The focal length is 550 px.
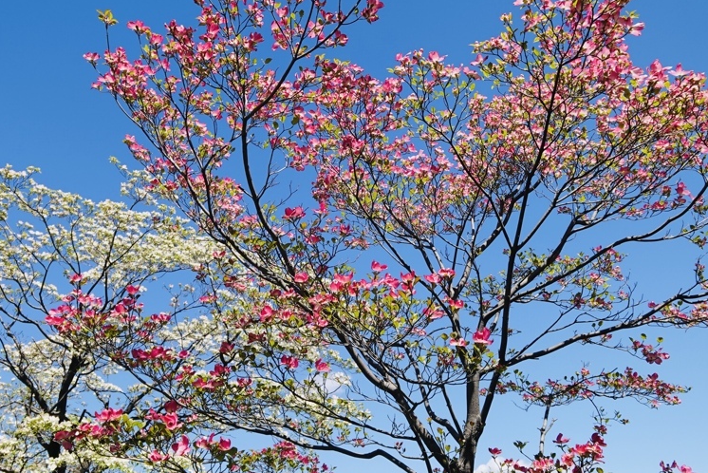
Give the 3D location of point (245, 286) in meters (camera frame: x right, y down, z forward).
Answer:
(-1.43, 0.65, 7.16)

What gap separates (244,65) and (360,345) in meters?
2.87

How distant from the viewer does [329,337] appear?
18.9 feet

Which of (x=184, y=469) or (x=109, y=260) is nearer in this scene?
(x=184, y=469)

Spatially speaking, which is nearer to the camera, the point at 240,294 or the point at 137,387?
the point at 240,294

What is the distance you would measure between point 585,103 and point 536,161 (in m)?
0.95

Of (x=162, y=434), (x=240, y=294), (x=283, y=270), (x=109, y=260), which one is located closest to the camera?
(x=162, y=434)

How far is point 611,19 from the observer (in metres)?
4.89

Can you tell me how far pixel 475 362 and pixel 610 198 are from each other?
2.85 metres

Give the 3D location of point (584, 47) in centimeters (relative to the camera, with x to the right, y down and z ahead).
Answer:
(203, -168, 505)

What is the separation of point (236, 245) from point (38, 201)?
8.62 m

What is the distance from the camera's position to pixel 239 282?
7016 mm

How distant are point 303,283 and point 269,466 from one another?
203 centimetres

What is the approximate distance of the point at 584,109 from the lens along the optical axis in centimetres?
589

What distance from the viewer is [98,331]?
209 inches

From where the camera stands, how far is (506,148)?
7140 mm

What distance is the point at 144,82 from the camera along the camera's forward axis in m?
5.24

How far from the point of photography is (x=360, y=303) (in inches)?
200

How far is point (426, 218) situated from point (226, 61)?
388cm

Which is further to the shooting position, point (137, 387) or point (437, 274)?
point (137, 387)

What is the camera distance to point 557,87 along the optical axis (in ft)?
17.3

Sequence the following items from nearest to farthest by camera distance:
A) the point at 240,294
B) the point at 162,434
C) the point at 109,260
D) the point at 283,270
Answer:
1. the point at 162,434
2. the point at 283,270
3. the point at 240,294
4. the point at 109,260

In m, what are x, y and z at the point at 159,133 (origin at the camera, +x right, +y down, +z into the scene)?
(-1.97, -1.05, 5.44)
